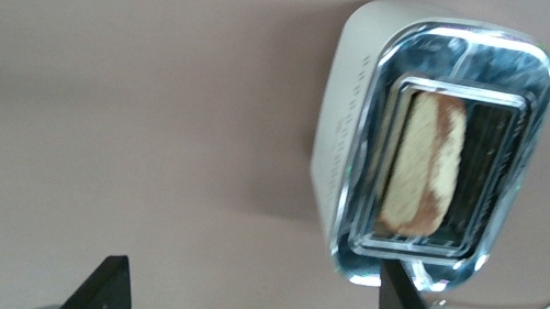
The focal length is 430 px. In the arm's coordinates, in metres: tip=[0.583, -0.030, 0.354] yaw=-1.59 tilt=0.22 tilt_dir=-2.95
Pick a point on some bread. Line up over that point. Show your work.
Bread: at (419, 190)
Spot straight below the gripper: (260, 66)
Gap right in the image ≈ 0.117 m
Gap up in the image ≈ -0.047 m
Image right, in the arm's axes = (cos(yaw), sin(yaw)) = (cos(-1.59), sin(-1.59)) = (-0.019, -1.000)
Image up, in the arm's axes = (-sin(yaw), cos(yaw)) = (1.000, -0.019)
Move = gap right · image right + gap up · image up = 0.117 · (-0.019, -1.000) + (-0.047) · (1.000, -0.019) = (-0.049, -0.116) m
Goal = tip + move = (0.583, -0.030) + (-0.049, -0.116) = (0.534, -0.146) m
Length of the move = √((-0.049)² + (-0.116)²) = 0.126 m
Lined up already (within 0.02 m)? 0.126 ≥ 0.02, so no
